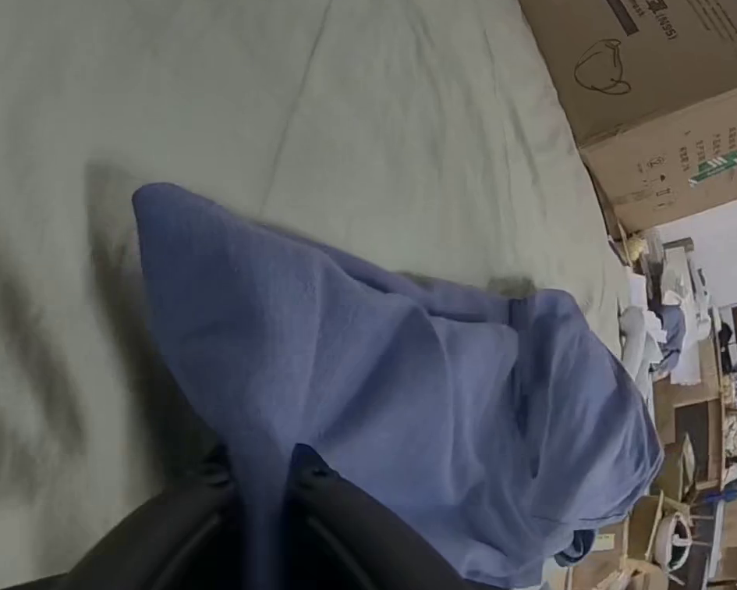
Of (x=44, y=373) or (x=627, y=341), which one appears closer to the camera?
(x=44, y=373)

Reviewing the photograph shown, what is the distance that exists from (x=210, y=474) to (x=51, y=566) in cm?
5.9

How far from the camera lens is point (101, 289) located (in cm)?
10.9

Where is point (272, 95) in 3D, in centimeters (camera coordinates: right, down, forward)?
(-3.9, -8.6, 17.6)

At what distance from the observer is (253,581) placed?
0.08 metres

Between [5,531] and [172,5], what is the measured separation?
0.643ft

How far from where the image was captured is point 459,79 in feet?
1.15

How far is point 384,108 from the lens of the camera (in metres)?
0.24

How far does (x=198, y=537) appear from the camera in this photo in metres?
0.07

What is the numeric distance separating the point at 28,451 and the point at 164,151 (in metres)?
0.10

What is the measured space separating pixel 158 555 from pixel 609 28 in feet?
3.49

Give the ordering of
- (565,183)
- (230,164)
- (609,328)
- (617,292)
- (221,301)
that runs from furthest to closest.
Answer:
(617,292) > (609,328) > (565,183) > (230,164) > (221,301)

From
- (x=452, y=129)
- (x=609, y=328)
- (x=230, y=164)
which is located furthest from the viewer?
(x=609, y=328)

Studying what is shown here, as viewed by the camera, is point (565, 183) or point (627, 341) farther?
point (627, 341)

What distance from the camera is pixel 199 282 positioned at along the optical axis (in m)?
0.11

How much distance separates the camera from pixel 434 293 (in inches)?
8.83

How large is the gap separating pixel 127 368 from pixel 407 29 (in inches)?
12.18

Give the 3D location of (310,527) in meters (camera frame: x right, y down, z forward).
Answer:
(-0.009, 0.045, 0.078)

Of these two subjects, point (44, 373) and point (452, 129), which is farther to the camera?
point (452, 129)

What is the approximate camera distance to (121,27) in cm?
12.3

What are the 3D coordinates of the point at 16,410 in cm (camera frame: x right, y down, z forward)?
(-8.7, 3.2, 8.6)

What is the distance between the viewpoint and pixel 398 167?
0.785 feet

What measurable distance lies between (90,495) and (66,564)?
22 mm
